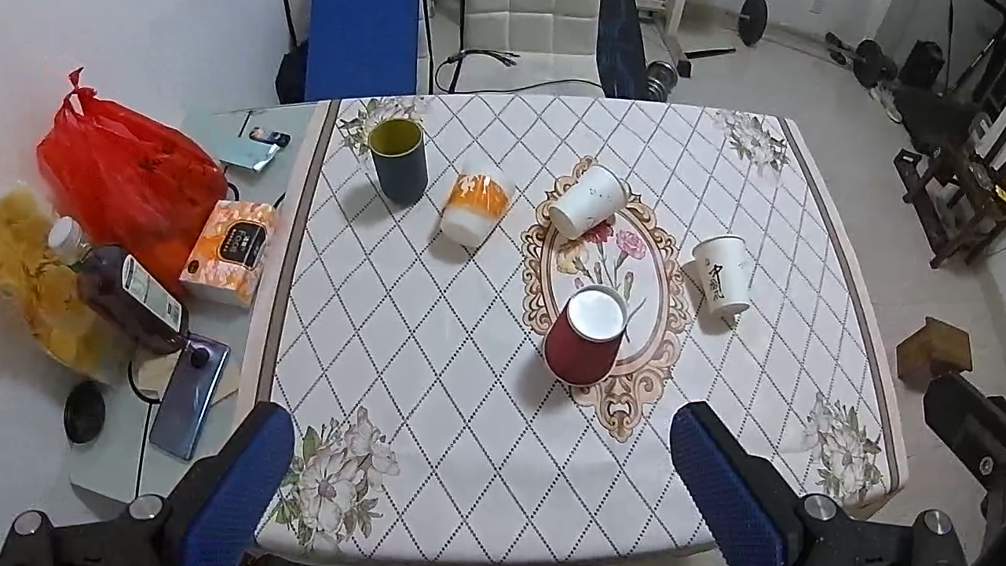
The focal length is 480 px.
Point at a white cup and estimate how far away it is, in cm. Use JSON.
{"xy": [586, 201], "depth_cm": 58.2}
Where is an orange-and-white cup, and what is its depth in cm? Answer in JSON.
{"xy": [473, 207], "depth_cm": 56.8}
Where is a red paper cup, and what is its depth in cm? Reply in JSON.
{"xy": [584, 335], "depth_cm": 43.9}
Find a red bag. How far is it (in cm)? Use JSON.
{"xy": [118, 175], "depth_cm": 47.4}
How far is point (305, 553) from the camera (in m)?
0.427
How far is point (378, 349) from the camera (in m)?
0.546
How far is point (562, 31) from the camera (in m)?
1.255
